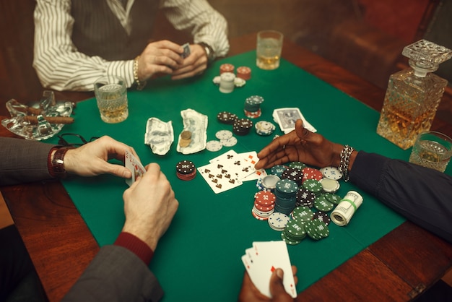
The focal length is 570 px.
Question: Where along the depth axis is the beaded bracelet located at (345, 161), counting from the camera? In cm, please.
Answer: 110.3 centimetres

Question: How much distance separates the camera from the maroon sweater cuff located at (135, 246)? In cm, please.
Answer: 91.2 centimetres

Question: Distance from camera to the roll of money: does it exceed 200 centimetres? True or false?
Answer: false

Question: Of the glass whiskey decanter and the pair of cards in hand located at (268, 264), which one is farther from the camera?
Answer: the glass whiskey decanter

Question: Is the cigar in ashtray located at (49, 119) less than 70 centimetres away from where the picture was taken? True or false?
Answer: false

Question: Is it the point at (1, 149) or the point at (112, 21) that's closer to the camera?
Answer: the point at (1, 149)

